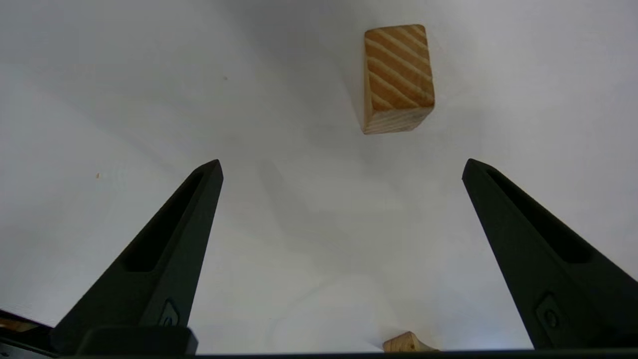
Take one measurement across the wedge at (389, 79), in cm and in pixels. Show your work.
True size ≈ 2.7 cm
Endpoints: (363, 79), (432, 79)
Apparent size = 432 - 363 = 69 px
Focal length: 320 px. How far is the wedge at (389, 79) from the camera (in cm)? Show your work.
Depth = focal length × true size / apparent size = 320 × 2.7 / 69 = 12.5 cm
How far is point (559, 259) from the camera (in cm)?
7.6
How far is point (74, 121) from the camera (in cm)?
14.8
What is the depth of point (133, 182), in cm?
17.0
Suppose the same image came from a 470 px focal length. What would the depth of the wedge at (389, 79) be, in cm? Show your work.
Depth = focal length × true size / apparent size = 470 × 2.7 / 69 = 18.4 cm
